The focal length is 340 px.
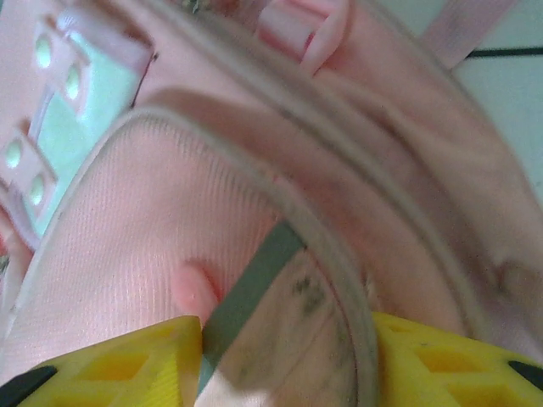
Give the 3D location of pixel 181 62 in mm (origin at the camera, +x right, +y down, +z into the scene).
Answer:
(-34, -55, 127)

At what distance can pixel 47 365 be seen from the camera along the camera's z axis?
0.065m

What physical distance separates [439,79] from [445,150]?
3.0 centimetres

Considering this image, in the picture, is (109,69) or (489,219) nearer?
(489,219)

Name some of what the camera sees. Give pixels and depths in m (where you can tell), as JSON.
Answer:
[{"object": "dull grey band", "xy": [254, 280]}, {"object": "translucent plastic panel", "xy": [85, 102], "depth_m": 0.147}]

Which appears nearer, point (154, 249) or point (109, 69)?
point (154, 249)

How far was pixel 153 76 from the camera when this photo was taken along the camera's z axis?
0.439ft

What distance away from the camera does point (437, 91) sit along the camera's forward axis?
0.124 metres

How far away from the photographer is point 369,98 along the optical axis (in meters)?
0.126

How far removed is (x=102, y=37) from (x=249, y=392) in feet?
0.476

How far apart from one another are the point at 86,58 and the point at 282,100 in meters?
0.091

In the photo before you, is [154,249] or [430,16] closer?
[154,249]

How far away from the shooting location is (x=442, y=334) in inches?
2.91

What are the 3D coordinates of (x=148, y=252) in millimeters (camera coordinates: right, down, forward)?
(-42, 15, 114)

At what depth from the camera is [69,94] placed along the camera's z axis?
0.153m

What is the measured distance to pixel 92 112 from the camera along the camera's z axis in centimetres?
14.6

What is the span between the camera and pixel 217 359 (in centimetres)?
9.4

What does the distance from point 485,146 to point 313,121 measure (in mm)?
61
